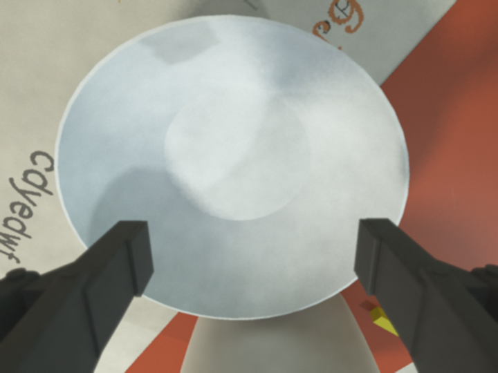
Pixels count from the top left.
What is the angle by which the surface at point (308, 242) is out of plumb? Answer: 36°
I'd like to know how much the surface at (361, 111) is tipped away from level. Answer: 59°
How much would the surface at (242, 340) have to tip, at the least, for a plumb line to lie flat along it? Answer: 5°
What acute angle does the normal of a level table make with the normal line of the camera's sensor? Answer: 30°
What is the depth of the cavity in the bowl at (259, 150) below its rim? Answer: 5.9 cm
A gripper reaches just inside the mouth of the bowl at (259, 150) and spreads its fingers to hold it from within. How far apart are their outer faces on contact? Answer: 17.7 cm
